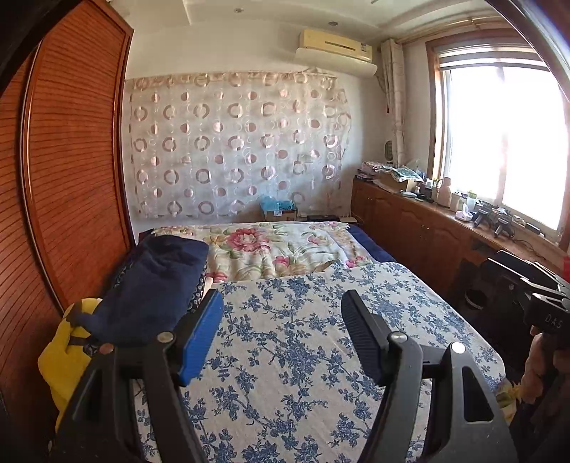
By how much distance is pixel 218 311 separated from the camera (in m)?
0.108

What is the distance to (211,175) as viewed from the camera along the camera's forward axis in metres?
1.935

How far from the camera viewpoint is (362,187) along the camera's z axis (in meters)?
2.140

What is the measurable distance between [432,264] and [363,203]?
1031 mm

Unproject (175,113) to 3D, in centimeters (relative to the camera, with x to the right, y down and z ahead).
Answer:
(-98.4, -113.3, 160.4)

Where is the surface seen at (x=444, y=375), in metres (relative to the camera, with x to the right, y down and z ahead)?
(0.062, 0.053, 0.054)

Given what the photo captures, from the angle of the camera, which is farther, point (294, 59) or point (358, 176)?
point (358, 176)

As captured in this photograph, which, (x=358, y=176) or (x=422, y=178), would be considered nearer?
(x=422, y=178)

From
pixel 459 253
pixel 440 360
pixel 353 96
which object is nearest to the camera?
pixel 440 360

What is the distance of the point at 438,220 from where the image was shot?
49.19 inches

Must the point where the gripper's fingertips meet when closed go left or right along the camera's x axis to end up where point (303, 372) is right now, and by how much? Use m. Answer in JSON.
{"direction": "right", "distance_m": 0.032}

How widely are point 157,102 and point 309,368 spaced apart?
2.243 meters

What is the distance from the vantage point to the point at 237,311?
41.2 centimetres

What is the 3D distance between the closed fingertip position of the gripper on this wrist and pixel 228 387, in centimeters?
23.5

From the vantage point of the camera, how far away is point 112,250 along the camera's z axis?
34.48 inches

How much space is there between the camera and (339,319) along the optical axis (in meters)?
0.404

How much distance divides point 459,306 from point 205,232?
187.8cm

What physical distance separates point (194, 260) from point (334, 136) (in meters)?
2.074

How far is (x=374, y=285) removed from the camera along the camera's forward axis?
0.506m

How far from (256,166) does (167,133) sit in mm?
926

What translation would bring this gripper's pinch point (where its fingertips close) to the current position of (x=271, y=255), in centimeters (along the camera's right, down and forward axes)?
(-5.9, 5.9, 101.3)

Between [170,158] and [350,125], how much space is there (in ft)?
6.038

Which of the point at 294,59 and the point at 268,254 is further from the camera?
the point at 294,59

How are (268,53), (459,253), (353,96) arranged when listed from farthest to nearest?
(353,96), (268,53), (459,253)

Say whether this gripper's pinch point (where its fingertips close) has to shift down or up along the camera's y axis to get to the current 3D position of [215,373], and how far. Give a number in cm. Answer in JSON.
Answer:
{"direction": "down", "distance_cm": 17.1}

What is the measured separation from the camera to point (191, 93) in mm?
1563

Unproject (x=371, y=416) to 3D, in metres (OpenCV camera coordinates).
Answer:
(0.125, 0.252, 0.212)
